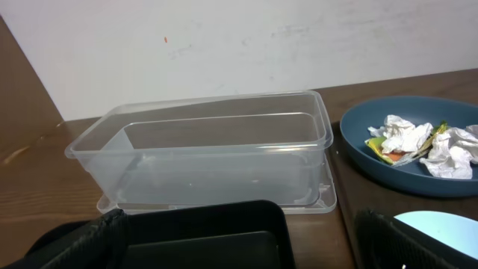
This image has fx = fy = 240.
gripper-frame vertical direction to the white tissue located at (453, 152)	down
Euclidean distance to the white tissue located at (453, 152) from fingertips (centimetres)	33.2
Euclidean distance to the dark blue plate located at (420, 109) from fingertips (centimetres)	41.3
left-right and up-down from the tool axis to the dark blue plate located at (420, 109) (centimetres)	28.6 right and 5.9 down
